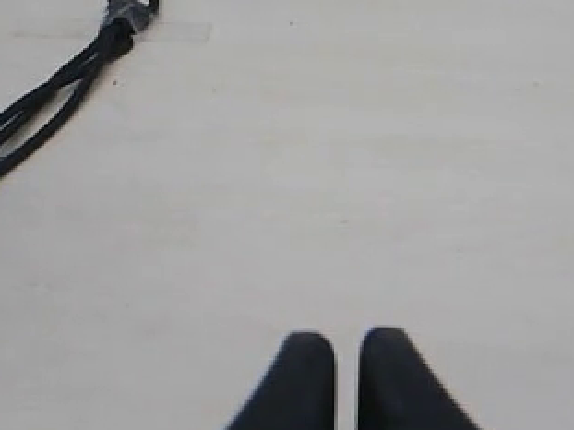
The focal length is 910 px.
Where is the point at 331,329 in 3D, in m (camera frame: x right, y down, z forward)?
(0.019, 0.048, 0.385)

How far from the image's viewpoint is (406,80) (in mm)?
552

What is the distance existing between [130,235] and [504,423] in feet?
0.649

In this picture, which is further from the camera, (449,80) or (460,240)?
(449,80)

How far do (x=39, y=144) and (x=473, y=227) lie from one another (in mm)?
241

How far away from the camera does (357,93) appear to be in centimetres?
54.2

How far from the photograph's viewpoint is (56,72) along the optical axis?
552mm

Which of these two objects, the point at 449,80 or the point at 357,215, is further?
the point at 449,80

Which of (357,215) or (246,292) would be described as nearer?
(246,292)

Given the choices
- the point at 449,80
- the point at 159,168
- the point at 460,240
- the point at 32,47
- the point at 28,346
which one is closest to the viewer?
the point at 28,346

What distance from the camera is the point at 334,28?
61.2 cm

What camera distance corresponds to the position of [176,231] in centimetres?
44.1

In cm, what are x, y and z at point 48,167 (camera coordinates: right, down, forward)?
(-12.6, -2.6, 48.8)

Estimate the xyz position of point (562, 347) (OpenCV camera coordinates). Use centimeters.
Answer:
(11.2, 5.4, 37.1)

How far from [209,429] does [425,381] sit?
258 millimetres

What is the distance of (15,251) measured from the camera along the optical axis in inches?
17.06

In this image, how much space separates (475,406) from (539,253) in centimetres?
9.9

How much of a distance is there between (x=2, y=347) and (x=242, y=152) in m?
0.169

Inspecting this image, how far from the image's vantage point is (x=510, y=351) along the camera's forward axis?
0.370 meters

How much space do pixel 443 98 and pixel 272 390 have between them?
452 millimetres

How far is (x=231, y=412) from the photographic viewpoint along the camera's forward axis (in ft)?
1.155

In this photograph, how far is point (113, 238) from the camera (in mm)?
439

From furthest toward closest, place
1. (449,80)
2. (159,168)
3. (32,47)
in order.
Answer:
(32,47), (449,80), (159,168)
